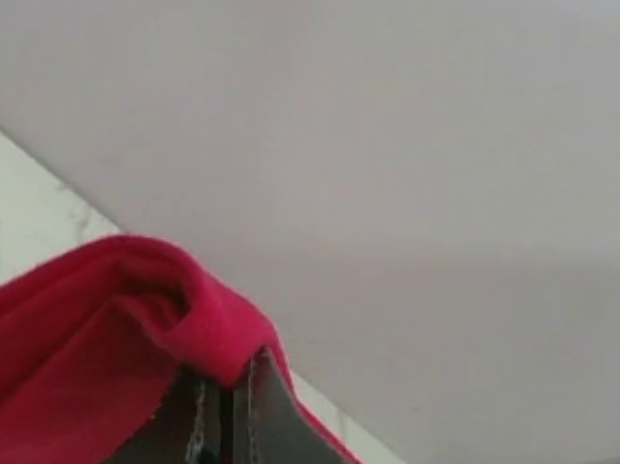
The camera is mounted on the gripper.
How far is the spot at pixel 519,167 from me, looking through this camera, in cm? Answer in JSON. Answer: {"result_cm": 71.7}
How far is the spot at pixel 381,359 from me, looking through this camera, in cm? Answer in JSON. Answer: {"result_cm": 94.9}
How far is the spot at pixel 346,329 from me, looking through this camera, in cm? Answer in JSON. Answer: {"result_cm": 91.3}
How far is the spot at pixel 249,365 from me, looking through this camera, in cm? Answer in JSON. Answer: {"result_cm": 12.5}
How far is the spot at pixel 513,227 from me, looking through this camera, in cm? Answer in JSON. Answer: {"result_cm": 77.2}
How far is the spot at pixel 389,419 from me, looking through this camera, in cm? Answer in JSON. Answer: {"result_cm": 104.4}
